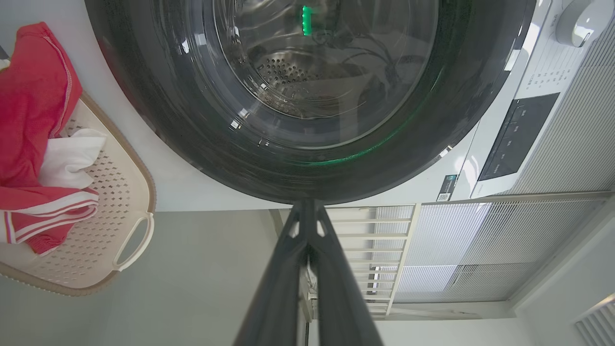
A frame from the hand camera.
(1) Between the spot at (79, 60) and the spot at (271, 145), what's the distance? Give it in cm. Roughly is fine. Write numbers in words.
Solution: Thirty-four centimetres.
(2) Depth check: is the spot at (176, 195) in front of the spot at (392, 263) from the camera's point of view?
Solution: Yes.
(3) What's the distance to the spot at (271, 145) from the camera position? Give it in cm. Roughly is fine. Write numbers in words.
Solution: Forty-three centimetres.
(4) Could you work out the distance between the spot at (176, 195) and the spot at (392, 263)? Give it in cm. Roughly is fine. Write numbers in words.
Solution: Two hundred sixteen centimetres.
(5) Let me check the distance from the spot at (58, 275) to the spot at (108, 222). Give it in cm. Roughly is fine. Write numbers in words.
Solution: Twelve centimetres.
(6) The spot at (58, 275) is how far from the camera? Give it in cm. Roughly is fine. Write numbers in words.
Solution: Thirty-four centimetres.
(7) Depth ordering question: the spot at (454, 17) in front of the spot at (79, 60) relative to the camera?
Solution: Yes.
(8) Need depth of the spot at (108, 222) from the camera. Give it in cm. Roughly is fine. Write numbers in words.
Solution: Forty-four centimetres.
